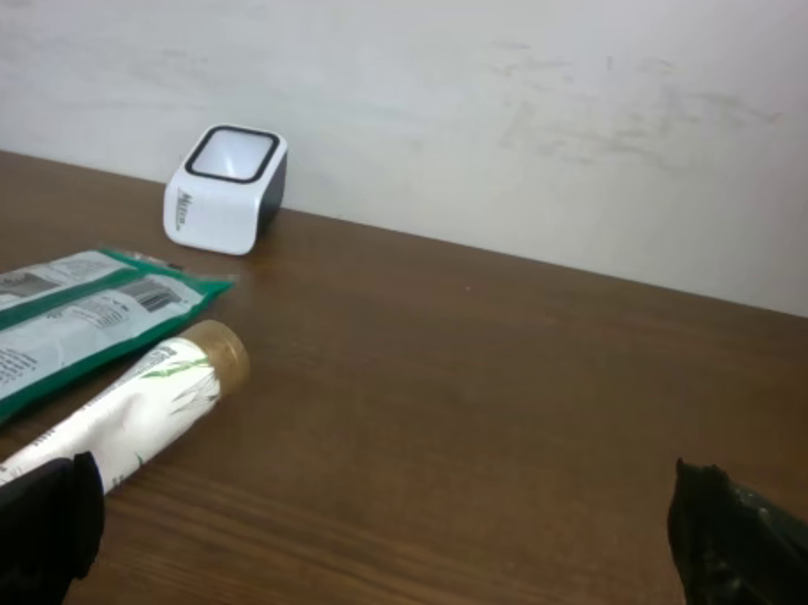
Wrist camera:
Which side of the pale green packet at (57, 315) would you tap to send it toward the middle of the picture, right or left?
Left

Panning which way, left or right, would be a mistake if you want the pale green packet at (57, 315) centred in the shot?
Right

